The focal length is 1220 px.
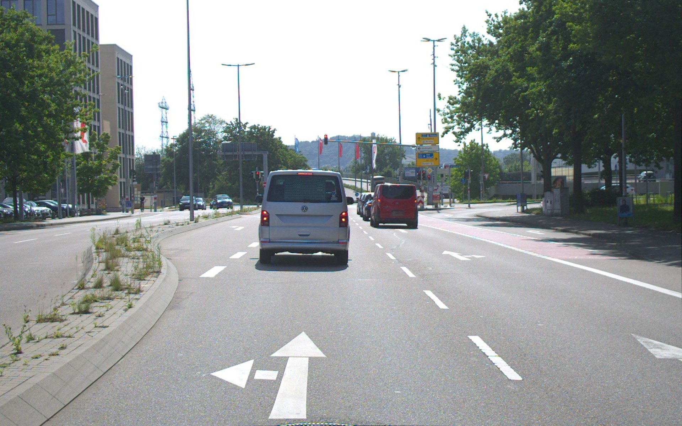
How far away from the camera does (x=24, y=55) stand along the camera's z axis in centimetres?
5451

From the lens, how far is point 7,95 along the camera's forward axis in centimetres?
5568

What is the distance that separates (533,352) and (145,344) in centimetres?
372

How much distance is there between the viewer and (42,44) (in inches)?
2156

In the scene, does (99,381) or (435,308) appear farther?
(435,308)

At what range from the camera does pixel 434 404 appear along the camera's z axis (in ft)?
28.9

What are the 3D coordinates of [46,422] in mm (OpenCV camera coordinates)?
(-1854, 1348, 7724)

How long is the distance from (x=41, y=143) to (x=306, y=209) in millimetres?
43113

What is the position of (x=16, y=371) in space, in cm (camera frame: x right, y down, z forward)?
(-238, 119, 898)

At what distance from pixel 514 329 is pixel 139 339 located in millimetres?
4270

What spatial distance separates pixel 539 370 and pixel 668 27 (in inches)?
1081

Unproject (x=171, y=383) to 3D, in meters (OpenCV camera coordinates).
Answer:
(-1.32, 1.37, 9.58)

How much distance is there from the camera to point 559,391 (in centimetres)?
922

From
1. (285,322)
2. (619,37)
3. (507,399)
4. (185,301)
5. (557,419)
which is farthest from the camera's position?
(619,37)

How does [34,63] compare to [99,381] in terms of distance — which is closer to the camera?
[99,381]

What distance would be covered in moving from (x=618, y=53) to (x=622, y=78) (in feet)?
32.6

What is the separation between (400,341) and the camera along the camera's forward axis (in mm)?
12243

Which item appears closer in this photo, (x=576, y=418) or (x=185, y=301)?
(x=576, y=418)

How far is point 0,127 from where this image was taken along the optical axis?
63.4 meters

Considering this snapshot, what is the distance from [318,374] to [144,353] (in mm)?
2048

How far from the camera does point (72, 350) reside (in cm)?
1016

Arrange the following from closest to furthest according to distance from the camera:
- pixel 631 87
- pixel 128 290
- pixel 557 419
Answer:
1. pixel 557 419
2. pixel 128 290
3. pixel 631 87

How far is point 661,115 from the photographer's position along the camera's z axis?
4981 cm
